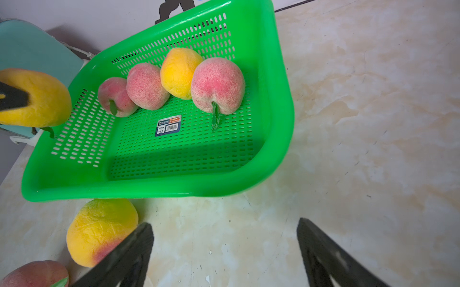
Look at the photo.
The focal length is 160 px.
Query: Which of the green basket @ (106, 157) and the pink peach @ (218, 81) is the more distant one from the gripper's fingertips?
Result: the green basket
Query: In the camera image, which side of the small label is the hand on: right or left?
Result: right
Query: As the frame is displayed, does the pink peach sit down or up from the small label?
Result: up
